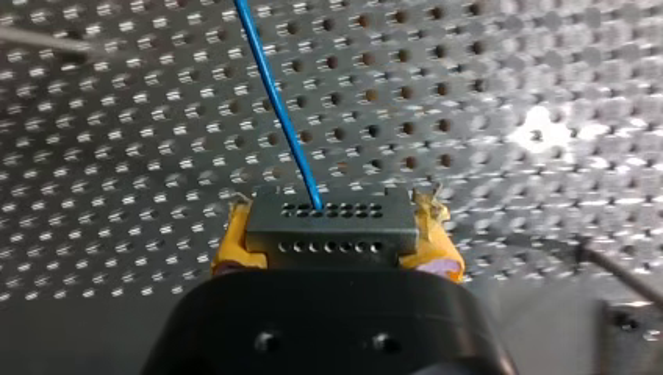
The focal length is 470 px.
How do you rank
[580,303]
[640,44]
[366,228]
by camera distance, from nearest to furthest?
[366,228], [640,44], [580,303]

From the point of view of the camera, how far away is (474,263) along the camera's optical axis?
0.29 meters

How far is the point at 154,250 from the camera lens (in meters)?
0.32

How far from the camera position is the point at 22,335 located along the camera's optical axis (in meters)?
0.34

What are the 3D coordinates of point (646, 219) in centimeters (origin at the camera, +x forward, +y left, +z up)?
(27.9, -18.5, -1.1)

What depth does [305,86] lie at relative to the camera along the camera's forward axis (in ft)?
0.92

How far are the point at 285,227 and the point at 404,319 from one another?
0.05 metres

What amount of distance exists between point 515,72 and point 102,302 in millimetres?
305

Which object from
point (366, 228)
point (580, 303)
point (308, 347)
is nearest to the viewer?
point (308, 347)

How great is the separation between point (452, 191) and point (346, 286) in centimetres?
21.3

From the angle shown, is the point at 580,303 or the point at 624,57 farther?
the point at 580,303

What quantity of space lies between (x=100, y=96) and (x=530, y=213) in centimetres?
27.3

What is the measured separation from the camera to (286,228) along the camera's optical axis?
121mm

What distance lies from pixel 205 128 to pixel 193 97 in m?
0.02

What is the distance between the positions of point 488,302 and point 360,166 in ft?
0.39

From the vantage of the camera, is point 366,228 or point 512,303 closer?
point 366,228

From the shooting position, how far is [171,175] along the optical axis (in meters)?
0.30

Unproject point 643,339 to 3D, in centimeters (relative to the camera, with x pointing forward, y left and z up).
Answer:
(29.1, -19.1, -8.6)

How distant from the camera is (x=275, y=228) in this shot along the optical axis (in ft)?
0.40

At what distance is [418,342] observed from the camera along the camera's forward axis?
0.07 meters

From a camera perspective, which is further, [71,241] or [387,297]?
[71,241]

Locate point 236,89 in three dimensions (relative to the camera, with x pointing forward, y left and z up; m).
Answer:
(0.285, 0.058, 0.067)

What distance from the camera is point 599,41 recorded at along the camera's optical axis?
10.22 inches
